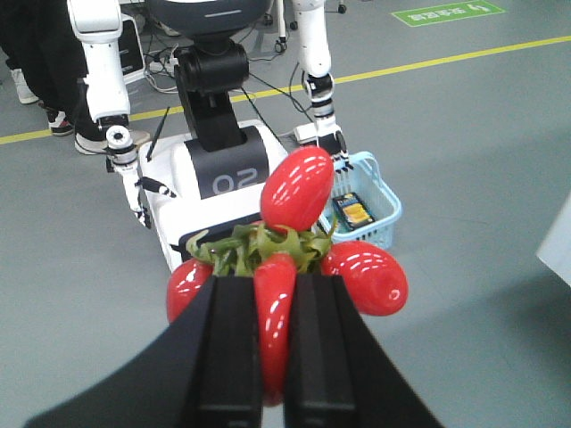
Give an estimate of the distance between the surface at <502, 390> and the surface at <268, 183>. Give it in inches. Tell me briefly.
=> Around 50 in, point to point.
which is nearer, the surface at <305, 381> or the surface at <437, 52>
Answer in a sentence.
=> I'd say the surface at <305, 381>.
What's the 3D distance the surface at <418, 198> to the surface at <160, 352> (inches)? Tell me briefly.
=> 67 in or so.
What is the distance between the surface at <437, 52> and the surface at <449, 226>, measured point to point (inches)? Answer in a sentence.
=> I get 58 in.
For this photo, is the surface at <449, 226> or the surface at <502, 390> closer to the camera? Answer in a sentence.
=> The surface at <502, 390> is closest.
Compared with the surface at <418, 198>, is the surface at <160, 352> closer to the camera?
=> Yes.
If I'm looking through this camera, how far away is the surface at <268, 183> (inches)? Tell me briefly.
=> Around 6 in.
